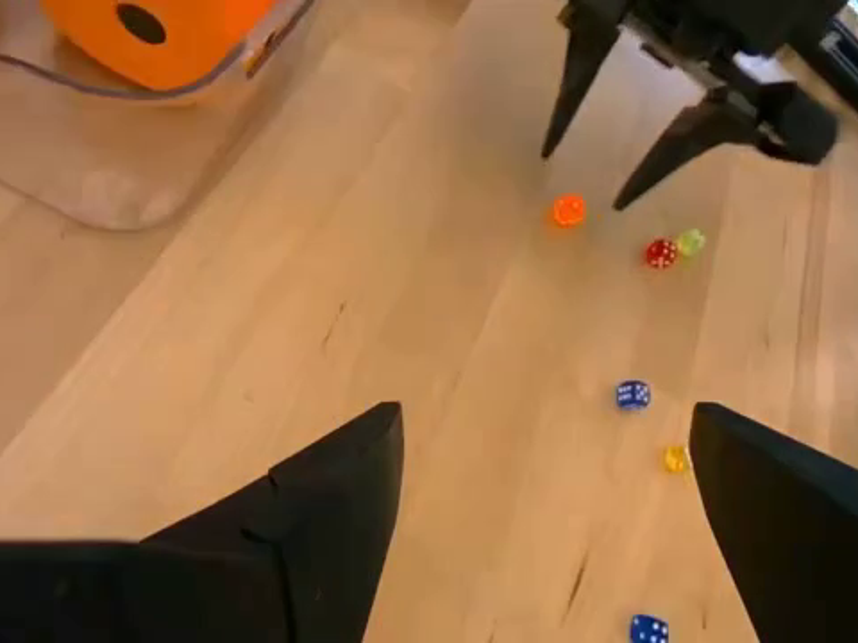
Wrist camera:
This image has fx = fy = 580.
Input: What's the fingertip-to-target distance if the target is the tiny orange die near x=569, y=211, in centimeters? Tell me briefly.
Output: The distance separating the tiny orange die near x=569, y=211 from the fingertips is 32 cm.
